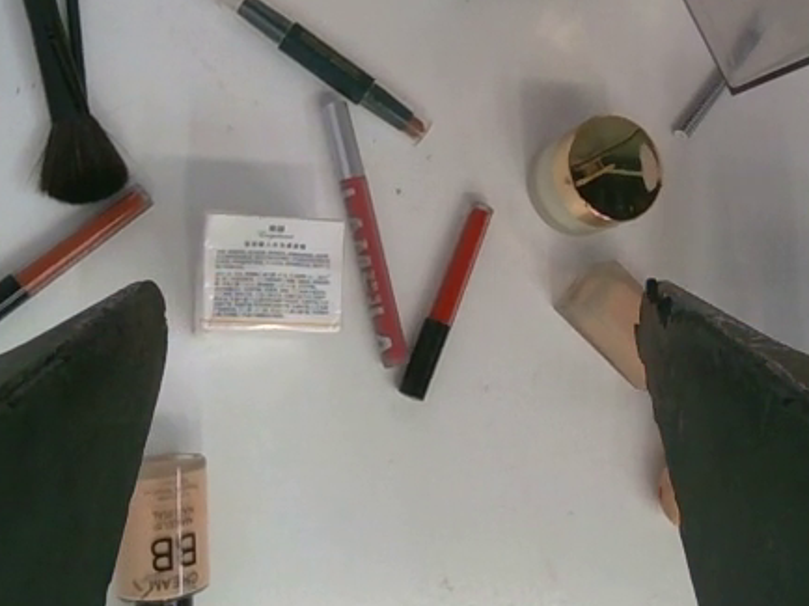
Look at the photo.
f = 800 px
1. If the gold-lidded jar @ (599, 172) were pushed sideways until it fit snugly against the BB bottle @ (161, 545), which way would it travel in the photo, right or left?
Left
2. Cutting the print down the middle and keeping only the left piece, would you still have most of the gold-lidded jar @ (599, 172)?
No
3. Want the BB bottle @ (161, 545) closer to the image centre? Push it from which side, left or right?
Left
